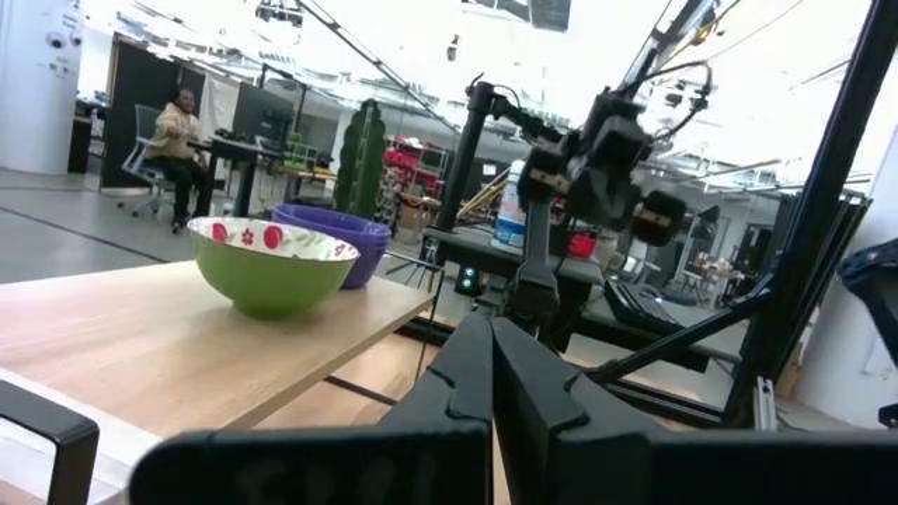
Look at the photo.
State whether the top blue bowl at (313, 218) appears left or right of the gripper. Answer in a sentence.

To grasp the top blue bowl at (313, 218), the jaws have to slide left.

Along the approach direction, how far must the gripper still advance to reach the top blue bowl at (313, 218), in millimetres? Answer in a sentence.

The approach depth from the fingertips to the top blue bowl at (313, 218) is about 371 millimetres.

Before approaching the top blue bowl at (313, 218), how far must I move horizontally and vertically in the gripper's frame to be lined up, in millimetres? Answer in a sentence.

To center the top blue bowl at (313, 218) on the tool axis, the gripper moves 160 millimetres left and 70 millimetres down.

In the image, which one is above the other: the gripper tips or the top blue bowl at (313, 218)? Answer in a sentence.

The top blue bowl at (313, 218) appears above the gripper tips in the image.

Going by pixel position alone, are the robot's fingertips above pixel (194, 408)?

Yes.

